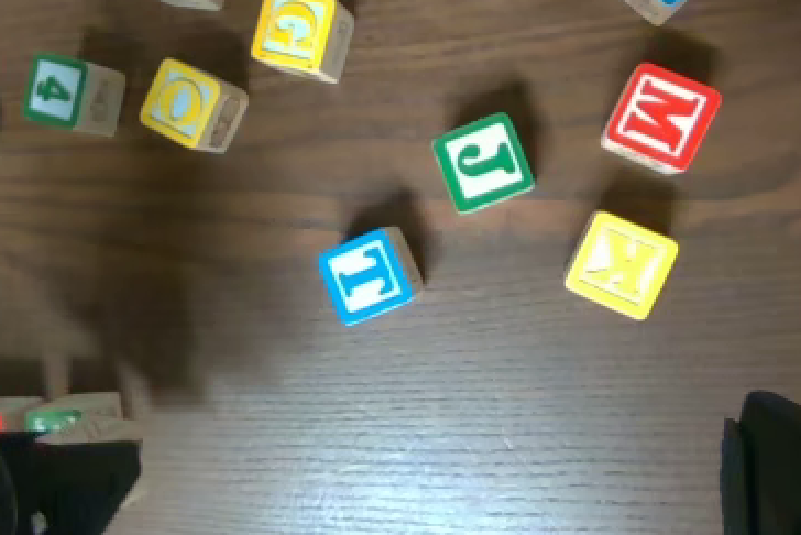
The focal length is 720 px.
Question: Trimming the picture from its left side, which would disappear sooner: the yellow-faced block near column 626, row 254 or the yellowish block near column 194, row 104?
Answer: The yellowish block.

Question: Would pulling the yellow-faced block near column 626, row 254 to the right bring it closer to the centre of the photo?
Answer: No.

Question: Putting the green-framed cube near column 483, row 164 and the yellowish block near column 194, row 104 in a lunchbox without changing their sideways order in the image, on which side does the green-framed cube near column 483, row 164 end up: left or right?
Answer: Right.

